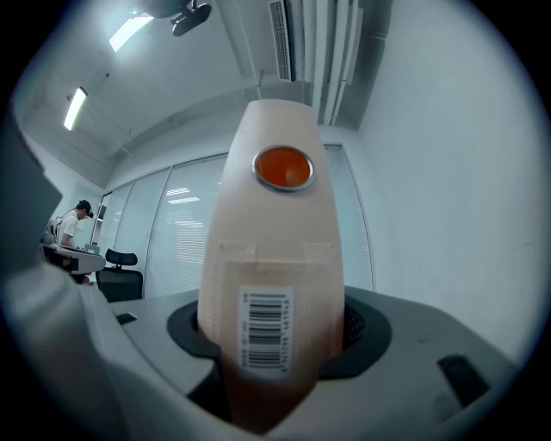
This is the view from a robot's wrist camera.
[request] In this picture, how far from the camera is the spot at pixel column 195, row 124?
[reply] 1.78 m
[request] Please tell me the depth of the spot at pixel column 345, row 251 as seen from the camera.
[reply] 0.95 m
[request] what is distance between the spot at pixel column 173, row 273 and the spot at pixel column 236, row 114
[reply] 2.29 m
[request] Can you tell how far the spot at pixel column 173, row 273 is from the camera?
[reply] 1.05 m
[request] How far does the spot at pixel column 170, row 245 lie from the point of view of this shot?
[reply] 1.15 m
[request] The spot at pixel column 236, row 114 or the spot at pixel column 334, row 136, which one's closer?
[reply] the spot at pixel column 334, row 136
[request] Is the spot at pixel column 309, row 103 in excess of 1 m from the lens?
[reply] yep
